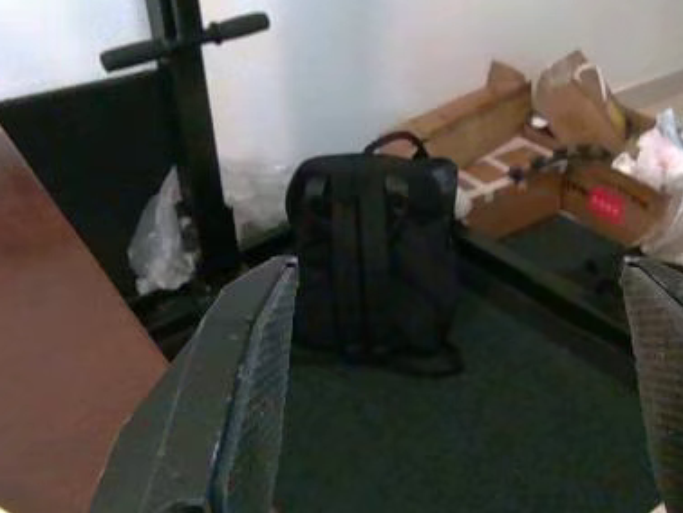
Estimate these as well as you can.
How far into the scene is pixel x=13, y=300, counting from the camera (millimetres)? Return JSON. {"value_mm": 336}
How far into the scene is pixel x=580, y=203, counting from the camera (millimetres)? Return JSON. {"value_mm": 1431}
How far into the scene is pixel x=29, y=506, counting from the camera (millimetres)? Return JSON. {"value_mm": 244}
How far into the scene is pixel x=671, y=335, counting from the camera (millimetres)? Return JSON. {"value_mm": 91}
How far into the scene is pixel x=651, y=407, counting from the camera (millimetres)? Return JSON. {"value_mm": 99}
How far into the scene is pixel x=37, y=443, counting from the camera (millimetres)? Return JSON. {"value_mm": 265}
